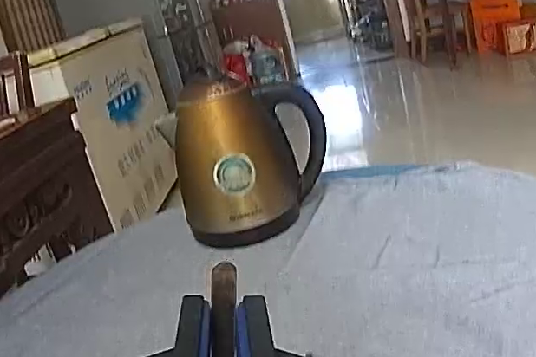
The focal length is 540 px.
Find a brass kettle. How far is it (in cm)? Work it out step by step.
Pixel: (242, 183)
Opposite edges: (250, 87), (250, 243)
Size in the image = 243 − 87 = 156 px
True size ≈ 19.9 cm
Depth = focal length × true size ÷ size in the image = 540 × 19.9 ÷ 156 = 68.9 cm
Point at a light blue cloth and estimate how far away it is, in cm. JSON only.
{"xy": [464, 301], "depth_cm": 45.4}
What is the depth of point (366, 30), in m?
4.540
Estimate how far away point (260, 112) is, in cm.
68.1
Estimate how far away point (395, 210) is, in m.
0.659
